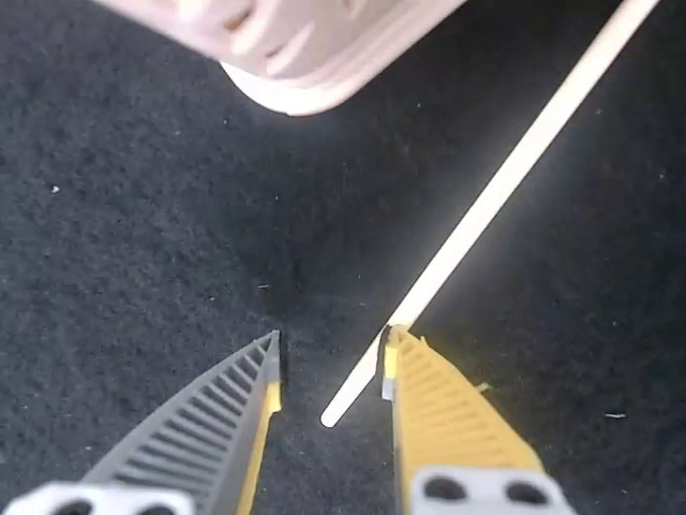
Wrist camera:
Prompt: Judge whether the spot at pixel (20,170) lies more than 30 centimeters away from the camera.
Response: no

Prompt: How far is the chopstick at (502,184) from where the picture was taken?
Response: 11.4 centimeters

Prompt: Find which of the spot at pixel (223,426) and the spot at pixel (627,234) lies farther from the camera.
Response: the spot at pixel (627,234)

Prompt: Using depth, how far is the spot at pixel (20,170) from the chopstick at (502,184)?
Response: 12.6 centimeters

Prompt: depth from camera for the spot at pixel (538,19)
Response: 10.2 centimeters

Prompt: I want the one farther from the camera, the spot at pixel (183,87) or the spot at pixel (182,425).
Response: the spot at pixel (183,87)

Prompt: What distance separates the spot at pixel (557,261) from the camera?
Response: 11.7 centimeters

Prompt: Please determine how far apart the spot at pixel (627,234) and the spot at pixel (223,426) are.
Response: 9.8 centimeters

